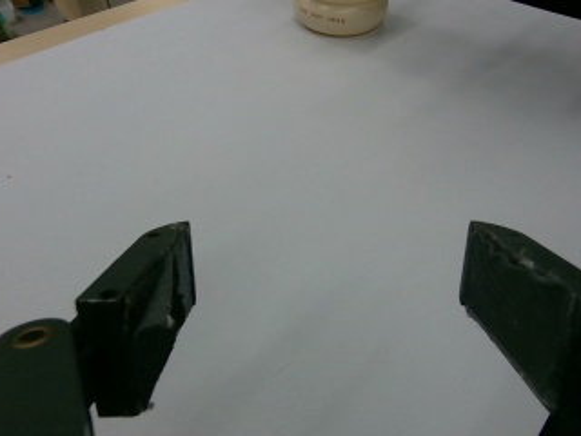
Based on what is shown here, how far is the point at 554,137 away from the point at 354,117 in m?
0.16

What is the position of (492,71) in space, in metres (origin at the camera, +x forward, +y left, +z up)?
(0.379, -0.198, 0.143)

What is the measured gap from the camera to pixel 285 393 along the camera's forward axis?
0.19 metres

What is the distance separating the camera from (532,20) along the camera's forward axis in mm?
451

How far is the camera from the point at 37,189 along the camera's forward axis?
0.890 feet

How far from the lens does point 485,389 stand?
0.19 meters

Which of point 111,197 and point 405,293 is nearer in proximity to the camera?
point 405,293

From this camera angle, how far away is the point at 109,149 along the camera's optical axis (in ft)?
0.98

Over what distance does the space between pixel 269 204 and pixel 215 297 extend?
0.07 metres

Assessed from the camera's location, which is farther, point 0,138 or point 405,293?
point 0,138

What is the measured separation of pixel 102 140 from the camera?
1.005ft

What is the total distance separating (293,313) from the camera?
0.701 ft

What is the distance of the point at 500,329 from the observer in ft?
0.27

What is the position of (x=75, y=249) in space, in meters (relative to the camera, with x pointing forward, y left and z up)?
(0.239, 0.130, -0.019)

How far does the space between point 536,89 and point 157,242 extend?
395 mm

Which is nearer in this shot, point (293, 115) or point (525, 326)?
point (525, 326)

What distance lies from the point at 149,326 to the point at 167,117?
28.0 centimetres
